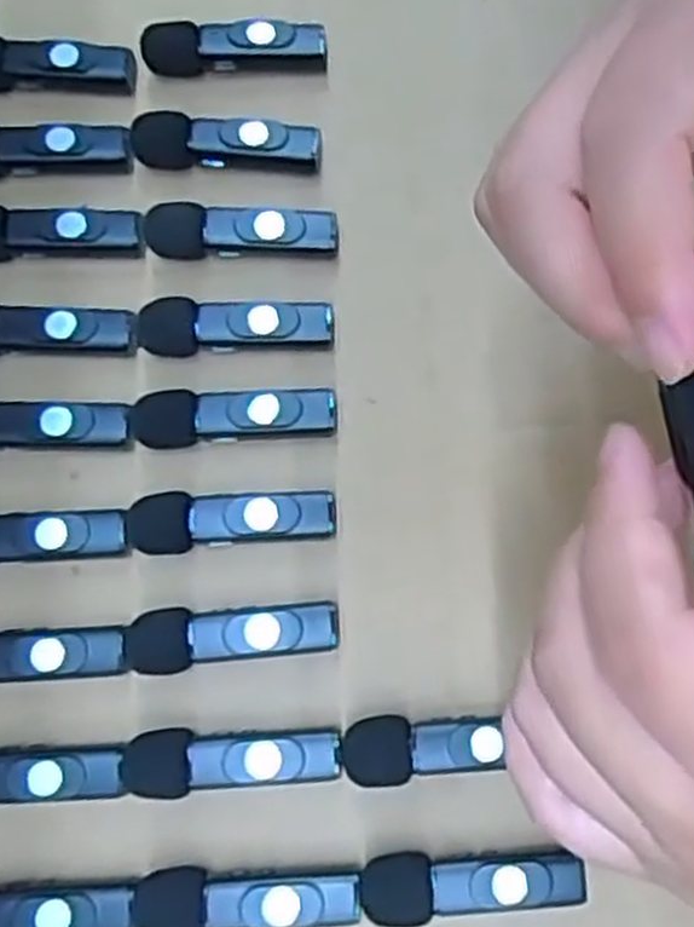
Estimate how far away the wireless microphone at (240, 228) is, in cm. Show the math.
Edges: (142, 231), (338, 231)
True size parallel to the image plane ≈ 6.8 cm
Apparent size = 338 - 142 = 196 px
Focal length ≈ 950 px
Distance = focal length · true size / apparent size = 950 · 6.8 / 196 = 33.0 cm
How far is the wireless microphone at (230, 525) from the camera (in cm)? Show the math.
Edges: (125, 524), (336, 522)
True size parallel to the image plane ≈ 6.8 cm
Apparent size = √((336 - 125)² + (524 - 522)²) = 211 px
Distance = focal length · true size / apparent size = 950 · 6.8 / 211 = 30.6 cm
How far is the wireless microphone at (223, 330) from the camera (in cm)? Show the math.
Edges: (136, 326), (334, 326)
True size parallel to the image plane ≈ 6.7 cm
Apparent size = 334 - 136 = 198 px
Distance = focal length · true size / apparent size = 950 · 6.7 / 198 = 32.1 cm
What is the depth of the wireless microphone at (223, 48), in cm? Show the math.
Edges: (140, 49), (327, 44)
True size parallel to the image plane ≈ 6.8 cm
Apparent size = √((327 - 140)² + (49 - 44)²) = 187 px
Distance = focal length · true size / apparent size = 950 · 6.8 / 187 = 34.5 cm
